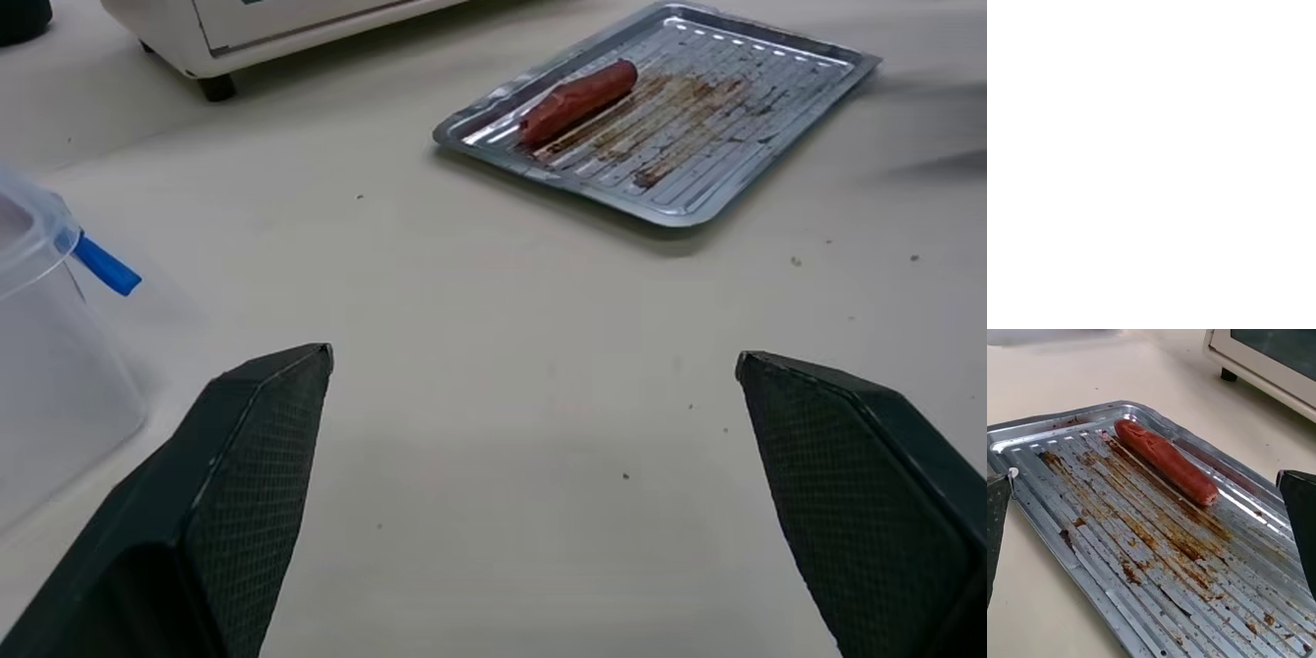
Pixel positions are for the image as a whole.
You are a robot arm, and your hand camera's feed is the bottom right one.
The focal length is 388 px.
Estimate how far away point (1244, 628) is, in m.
0.17
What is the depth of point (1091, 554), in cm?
19.1
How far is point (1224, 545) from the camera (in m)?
0.21
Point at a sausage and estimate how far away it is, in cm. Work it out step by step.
Position in the image: (1164, 461)
Opposite edges: (1157, 471), (1176, 447)
Size in pixels = √((1176 − 1157)² + (471 − 447)²) = 31 px
Real size ≈ 2.1 cm
Depth = focal length × real size ÷ size in pixels = 388 × 2.1 ÷ 31 = 26.3 cm
